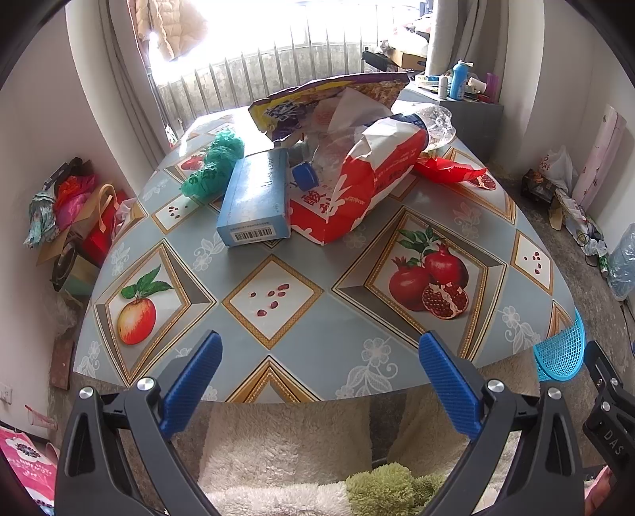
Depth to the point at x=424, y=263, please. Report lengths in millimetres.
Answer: 204
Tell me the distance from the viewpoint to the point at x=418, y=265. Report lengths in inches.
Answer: 8.0
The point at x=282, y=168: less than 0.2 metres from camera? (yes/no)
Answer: no
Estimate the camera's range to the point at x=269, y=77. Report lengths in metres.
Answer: 1.583
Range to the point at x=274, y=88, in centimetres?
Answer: 167.3
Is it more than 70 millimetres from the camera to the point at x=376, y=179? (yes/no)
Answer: yes
